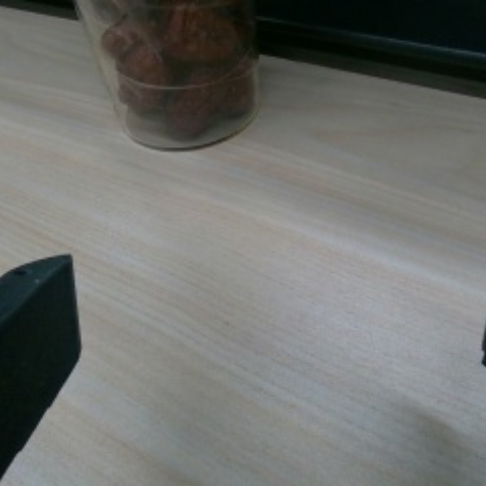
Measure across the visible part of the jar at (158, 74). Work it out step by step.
Physical size ~ 6.1 cm
Edge pixels: (104, 74), (256, 74)
Size in pixels = 256 - 104 = 152 px
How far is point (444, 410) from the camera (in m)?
0.110
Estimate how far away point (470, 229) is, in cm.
14.6
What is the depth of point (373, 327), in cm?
12.7
